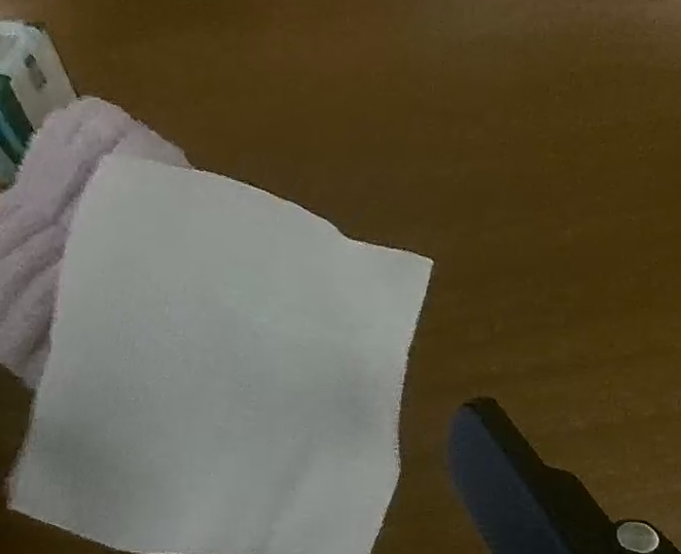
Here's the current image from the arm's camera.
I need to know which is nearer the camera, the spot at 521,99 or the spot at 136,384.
The spot at 136,384.
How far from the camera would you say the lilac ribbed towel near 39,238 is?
10.9 cm.
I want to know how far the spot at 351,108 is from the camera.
19.0 cm.
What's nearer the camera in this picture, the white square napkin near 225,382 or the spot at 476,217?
The white square napkin near 225,382.
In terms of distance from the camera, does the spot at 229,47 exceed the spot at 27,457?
Yes.
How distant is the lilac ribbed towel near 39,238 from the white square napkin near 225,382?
4.4 cm.
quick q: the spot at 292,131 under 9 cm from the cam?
No.
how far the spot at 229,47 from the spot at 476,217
10.0 cm.
